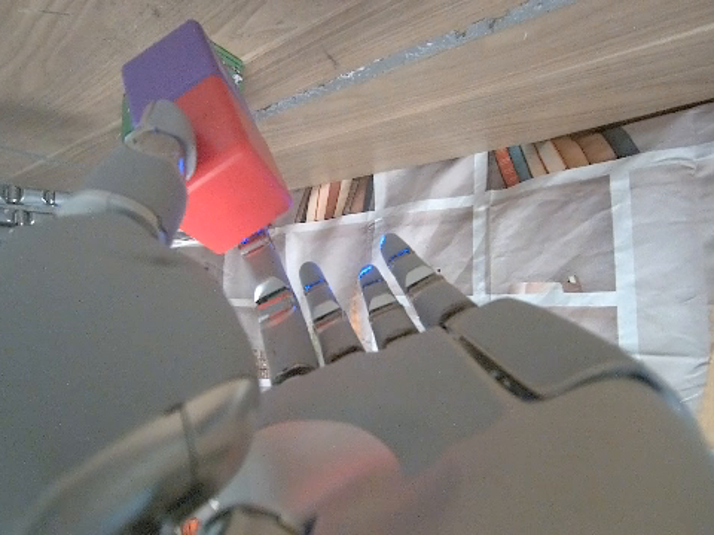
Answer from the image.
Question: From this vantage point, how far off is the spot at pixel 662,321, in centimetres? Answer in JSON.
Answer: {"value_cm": 40.1}

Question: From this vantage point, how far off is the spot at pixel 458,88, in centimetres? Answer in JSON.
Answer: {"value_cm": 36.3}

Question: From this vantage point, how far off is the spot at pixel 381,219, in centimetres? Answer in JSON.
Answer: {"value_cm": 61.3}

